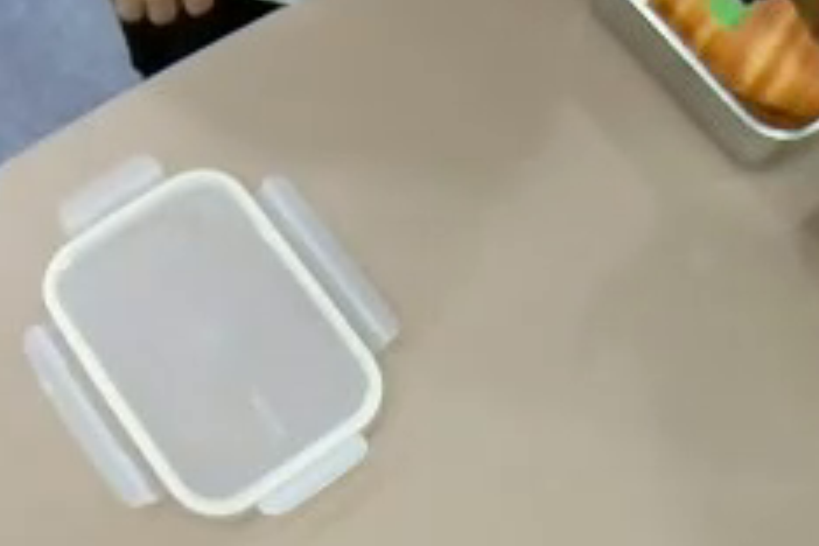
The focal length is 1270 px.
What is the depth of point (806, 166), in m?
0.765
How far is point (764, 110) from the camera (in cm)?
76.3
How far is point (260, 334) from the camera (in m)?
0.672
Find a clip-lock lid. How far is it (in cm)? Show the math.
Position in the image: (190, 313)
Opposite edges: (110, 411), (310, 271)
Size in the image = sqrt((310 - 110)^2 + (411 - 271)^2) = 244 px
Real size: about 13.4 cm
Distance from the camera = focal length * real size / size in the image = 1270 * 13.4 / 244 = 69.7 cm
